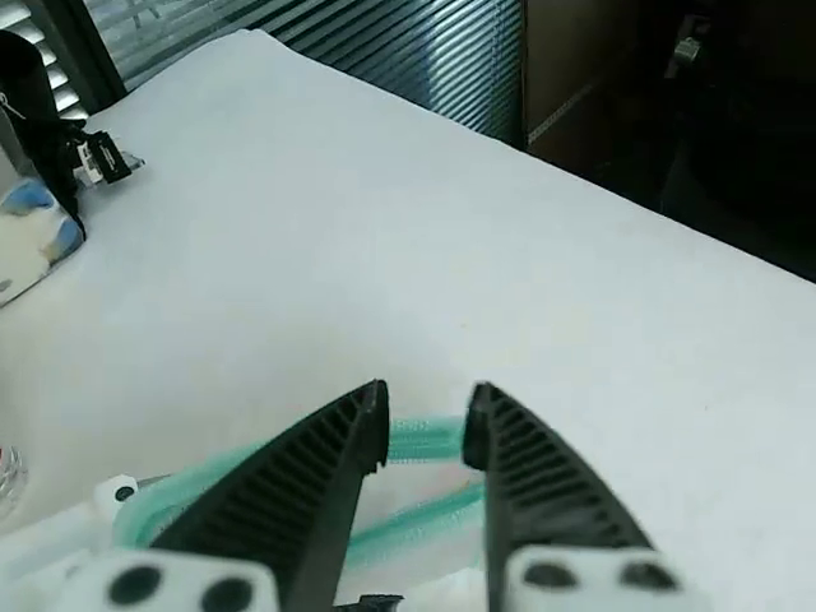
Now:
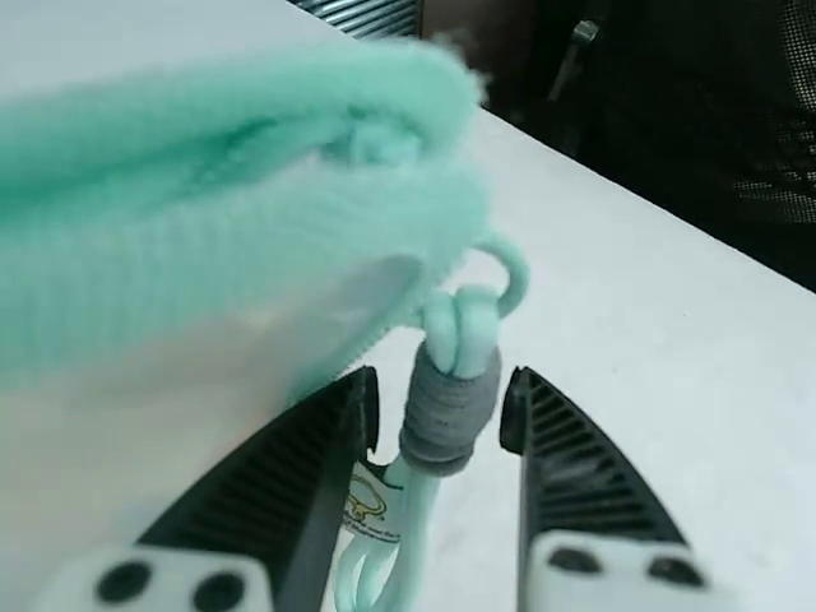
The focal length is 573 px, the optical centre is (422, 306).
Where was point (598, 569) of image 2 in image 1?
on the gripper
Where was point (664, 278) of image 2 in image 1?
[745, 312]
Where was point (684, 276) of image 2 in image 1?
[763, 307]
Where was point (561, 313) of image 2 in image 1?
[654, 352]
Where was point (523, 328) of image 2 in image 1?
[622, 369]
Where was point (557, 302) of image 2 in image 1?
[650, 344]
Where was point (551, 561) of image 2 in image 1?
on the gripper
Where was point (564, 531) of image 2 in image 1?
on the gripper
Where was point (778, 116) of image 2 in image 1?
out of view
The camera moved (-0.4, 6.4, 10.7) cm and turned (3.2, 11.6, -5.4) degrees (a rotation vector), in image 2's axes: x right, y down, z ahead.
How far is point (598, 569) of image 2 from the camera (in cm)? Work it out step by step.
Match in image 1: it moves with the camera, so can't triangulate
Depth by eye: about 7.6 cm
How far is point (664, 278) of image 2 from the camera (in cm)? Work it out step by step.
Match in image 1: (745, 312)
Lens distortion: small
Corrected for the turn = (745, 312) rotated by (-3.2, -11.6, 5.4) degrees = (604, 365)
Shift in y = 365 - 278 = 87 px
Pixels from centre = 365 - 306 = 59 px
Depth = (focal length * move down - pixels from centre * move ahead) / shift = (573 * 6.4 - 59 * 10.7) / 87 = (3667.2 - 631.3) / 87 = 3035.9 / 87 = 34.9 cm
